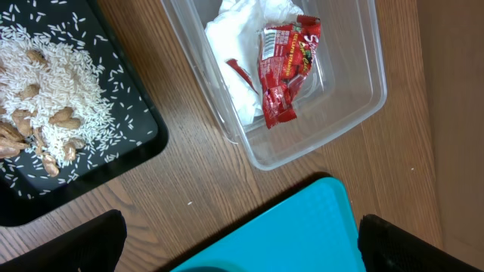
Question: Turn this picture through a full turn: is the black tray at pixel (46, 193) then on the left or right of it? Format: JSON
Answer: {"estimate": "left"}

Question: Which way should the black tray at pixel (46, 193) slide to reach the nearer side edge of the photo, right or left? Format: JSON
Answer: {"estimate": "left"}

